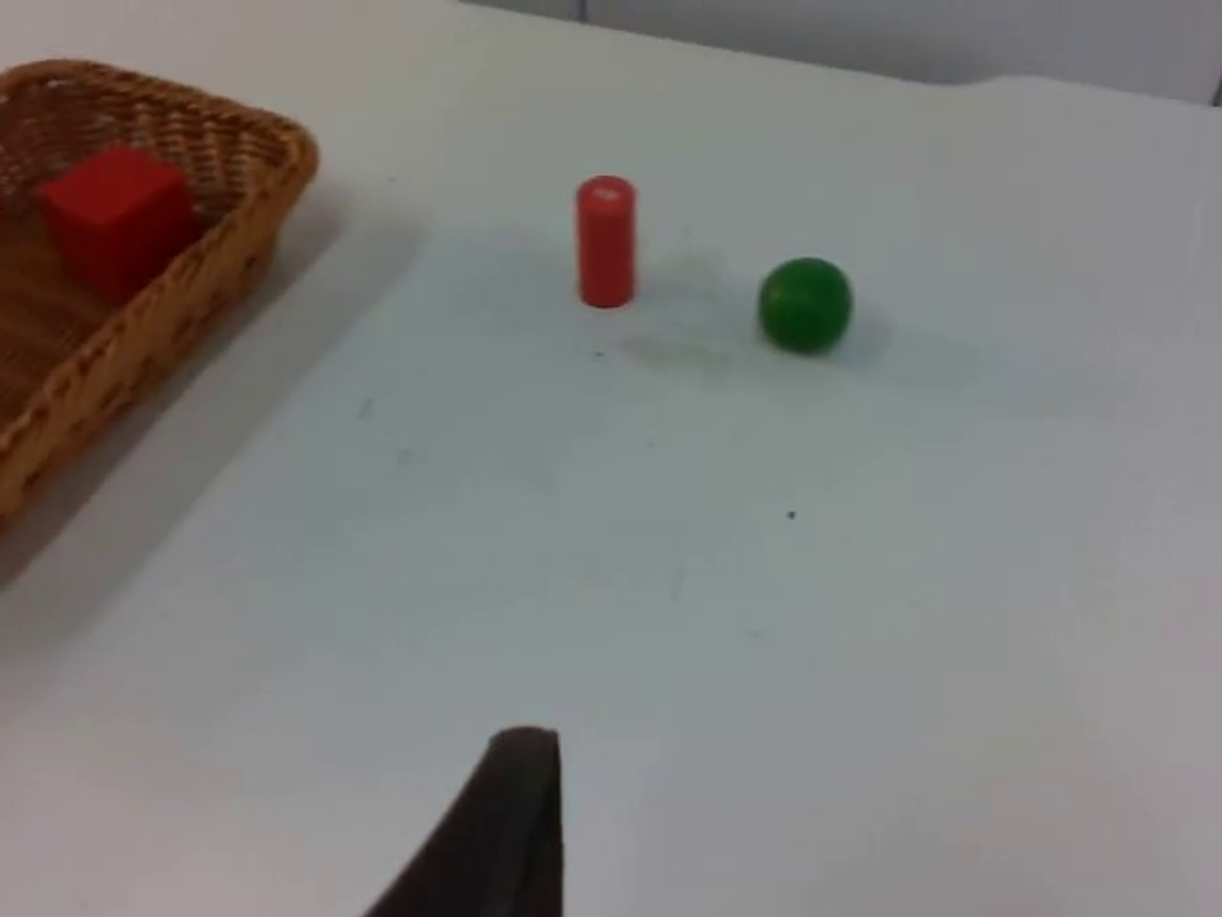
(1) Suppose a tracker confused the two and placed the cube at pixel (117, 211) at the cylinder at pixel (604, 199)'s location. In the image, is its error toward the right or left?
Solution: right
(2) In a swap of the cylinder at pixel (604, 199) and the cube at pixel (117, 211), is the cube at pixel (117, 211)'s trip across the image toward the left or right?
Solution: right
